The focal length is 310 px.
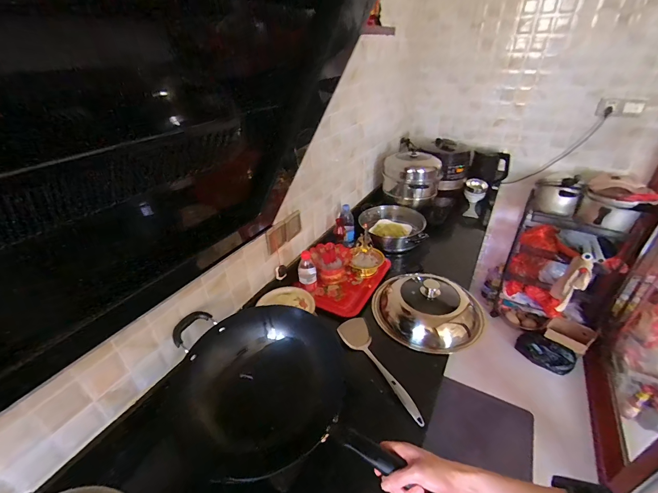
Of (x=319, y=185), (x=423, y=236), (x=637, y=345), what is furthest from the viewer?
(x=637, y=345)

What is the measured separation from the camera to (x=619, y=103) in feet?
5.167

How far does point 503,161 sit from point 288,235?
4.816ft

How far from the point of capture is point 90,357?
605mm

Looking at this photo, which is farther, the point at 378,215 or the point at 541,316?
the point at 541,316

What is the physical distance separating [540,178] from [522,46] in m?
0.743

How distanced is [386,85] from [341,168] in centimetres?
51.9

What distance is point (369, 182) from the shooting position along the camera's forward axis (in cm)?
160.5

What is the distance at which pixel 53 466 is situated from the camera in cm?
58.1

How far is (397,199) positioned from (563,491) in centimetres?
131.1

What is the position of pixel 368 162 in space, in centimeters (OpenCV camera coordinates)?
(19.3, -41.6, 153.8)

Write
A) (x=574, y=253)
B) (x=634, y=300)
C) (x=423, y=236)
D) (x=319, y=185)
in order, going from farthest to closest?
(x=634, y=300) → (x=574, y=253) → (x=423, y=236) → (x=319, y=185)

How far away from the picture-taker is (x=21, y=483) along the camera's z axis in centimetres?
54.0

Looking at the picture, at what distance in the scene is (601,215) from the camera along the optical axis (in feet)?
5.566

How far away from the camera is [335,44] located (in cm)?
49.5

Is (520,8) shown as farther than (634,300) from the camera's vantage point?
No

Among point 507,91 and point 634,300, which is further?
point 634,300

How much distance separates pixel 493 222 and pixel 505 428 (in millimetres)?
1273

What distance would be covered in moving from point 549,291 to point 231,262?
2.047 meters

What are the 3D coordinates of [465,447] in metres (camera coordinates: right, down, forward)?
(0.665, 0.984, 1.517)

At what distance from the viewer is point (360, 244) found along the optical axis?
1.208 m

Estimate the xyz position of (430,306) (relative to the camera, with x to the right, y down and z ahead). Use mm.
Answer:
(350, 207, 1072)

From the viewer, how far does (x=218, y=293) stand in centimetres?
85.1
